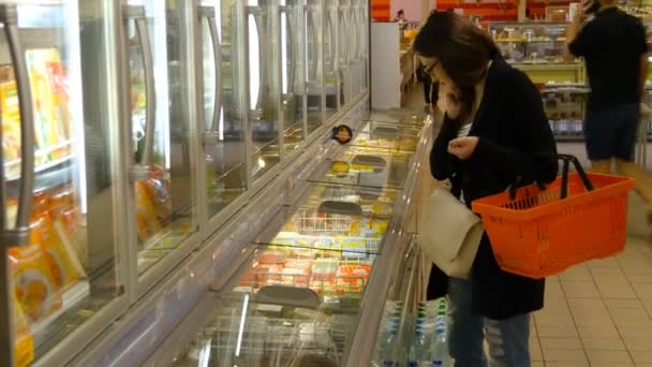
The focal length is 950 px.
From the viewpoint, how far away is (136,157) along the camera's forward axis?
232 centimetres

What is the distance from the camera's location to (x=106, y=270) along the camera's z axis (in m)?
2.11

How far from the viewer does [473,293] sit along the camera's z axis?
3.33 m

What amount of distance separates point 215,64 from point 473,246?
110 cm

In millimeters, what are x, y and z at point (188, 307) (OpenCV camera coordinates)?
(-376, 338, 2596)

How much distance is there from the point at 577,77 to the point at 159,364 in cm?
1007

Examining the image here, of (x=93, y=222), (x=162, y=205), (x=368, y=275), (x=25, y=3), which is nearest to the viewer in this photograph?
(x=25, y=3)

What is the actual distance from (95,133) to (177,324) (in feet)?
2.07

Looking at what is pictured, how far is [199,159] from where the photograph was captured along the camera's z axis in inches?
106

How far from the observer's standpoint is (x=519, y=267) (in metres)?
3.04

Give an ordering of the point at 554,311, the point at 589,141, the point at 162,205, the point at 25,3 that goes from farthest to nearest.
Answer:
the point at 589,141
the point at 554,311
the point at 162,205
the point at 25,3

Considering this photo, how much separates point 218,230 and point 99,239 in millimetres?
839

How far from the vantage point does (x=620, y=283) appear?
20.1 feet

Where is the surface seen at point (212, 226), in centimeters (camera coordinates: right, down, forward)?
(-34, 13, 287)

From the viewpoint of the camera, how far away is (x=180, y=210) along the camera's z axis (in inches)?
107

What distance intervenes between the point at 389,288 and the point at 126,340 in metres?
1.22

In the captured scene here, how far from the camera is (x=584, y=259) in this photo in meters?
3.13

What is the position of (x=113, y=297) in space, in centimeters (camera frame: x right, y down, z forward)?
(-47, 25, 209)

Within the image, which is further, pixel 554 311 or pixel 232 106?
pixel 554 311

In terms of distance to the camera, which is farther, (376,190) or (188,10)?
(376,190)

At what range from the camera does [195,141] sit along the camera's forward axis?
8.81 feet

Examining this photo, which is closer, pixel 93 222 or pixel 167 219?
pixel 93 222

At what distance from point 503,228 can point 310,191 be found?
134cm
